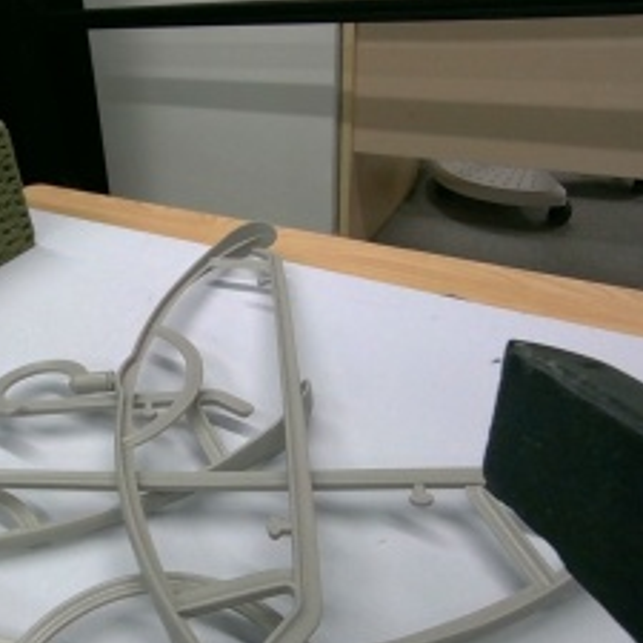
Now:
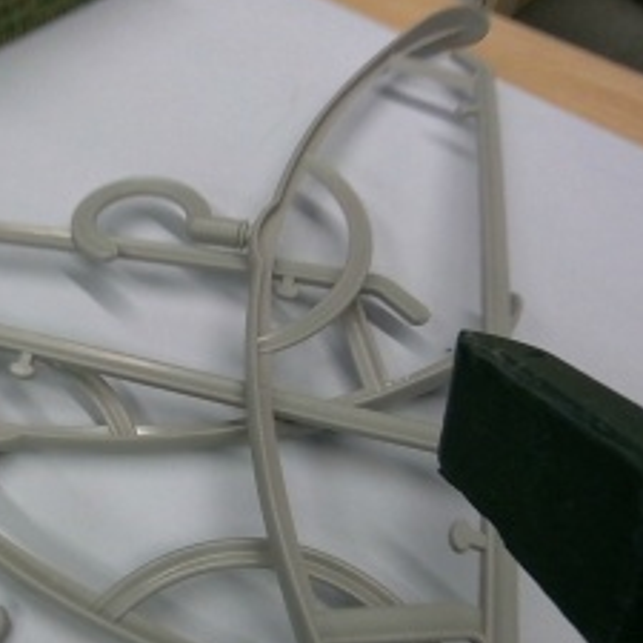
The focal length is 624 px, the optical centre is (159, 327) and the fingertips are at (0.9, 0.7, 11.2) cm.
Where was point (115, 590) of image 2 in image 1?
[28, 634]
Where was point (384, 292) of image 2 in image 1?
[216, 398]
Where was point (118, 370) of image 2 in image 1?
[22, 480]
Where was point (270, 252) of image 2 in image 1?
[130, 387]
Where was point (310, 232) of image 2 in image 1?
[166, 377]
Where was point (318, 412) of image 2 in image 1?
[174, 479]
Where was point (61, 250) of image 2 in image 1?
out of view
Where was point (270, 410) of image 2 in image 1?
[136, 484]
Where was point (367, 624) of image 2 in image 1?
[209, 593]
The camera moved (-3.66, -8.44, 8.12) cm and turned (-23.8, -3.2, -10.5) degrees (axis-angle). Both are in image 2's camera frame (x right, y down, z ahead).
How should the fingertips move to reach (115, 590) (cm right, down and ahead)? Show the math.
Match in image 1: (28, 634)
Lens distortion: small
Without the rotation = (28, 634) rotated by (23.8, 3.2, 10.5) degrees = (49, 331)
Parallax in y = 331 - 590 = -259 px
Pixels from centre = 331 - 327 = 4 px
Depth = (focal length * move down - pixels from centre * move ahead) / parallax = (624 * (-8.44) - 4 * 8.12) / (-259) = (-5266.56 - 32.48) / (-259) = -5299.04 / (-259) = 20.5 cm
Right of the camera = (x - centre x) * depth / focal length = (115 - 159) * 20.5 / 624 = -1.4 cm
Down from the camera = (y - centre y) * depth / focal length = (590 - 327) * 20.5 / 624 = 8.6 cm
Offset = (right, down, depth) - fingertips = (-1.4, 8.6, 20.5) - (0.9, 0.7, 11.2) = (-2.3, 7.9, 9.3) cm
If I closed now, would that point be between the fingertips? no
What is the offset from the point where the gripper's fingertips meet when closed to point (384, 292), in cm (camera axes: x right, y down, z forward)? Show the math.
Match in image 1: (216, 398)
Lens distortion: small
Without the rotation = (216, 398) rotated by (23.8, 3.2, 10.5) degrees = (265, 147)
Parallax in y = 147 - 292 = -145 px
Pixels from centre = 147 - 327 = -180 px
Depth = (focal length * move down - pixels from centre * move ahead) / parallax = (624 * (-8.44) - (-180) * 8.12) / (-145) = (-5266.56 - (-1461.6)) / (-145) = -3804.96 / (-145) = 26.2 cm
Right of the camera = (x - centre x) * depth / focal length = (384 - 159) * 26.2 / 624 = 9.4 cm
Down from the camera = (y - centre y) * depth / focal length = (292 - 327) * 26.2 / 624 = -1.5 cm
Offset = (right, down, depth) - fingertips = (9.4, -1.5, 26.2) - (0.9, 0.7, 11.2) = (8.5, -2.2, 15.0) cm
If I closed now, would that point be between the fingertips? no
